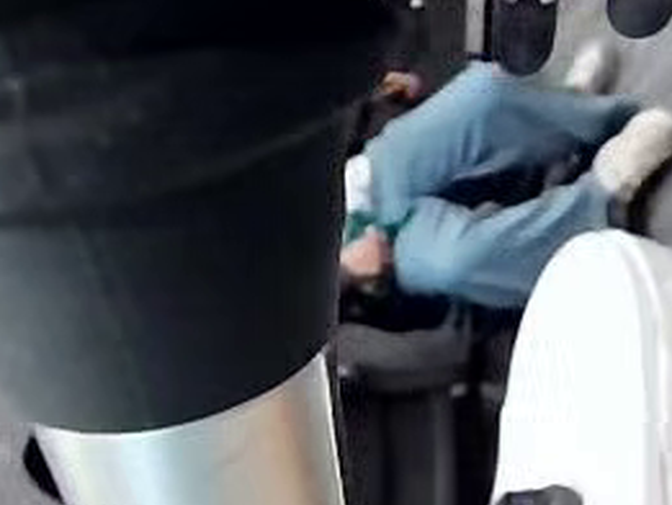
the surface at (75, 475)–the surface at (348, 112) distance (mm)	32
nearer to lens (the surface at (364, 55) / the surface at (565, 302))	surface at (364, 55)
the surface at (281, 477) observed depth (mm)	60
d(the surface at (45, 266), the surface at (281, 477)) (mm)	24
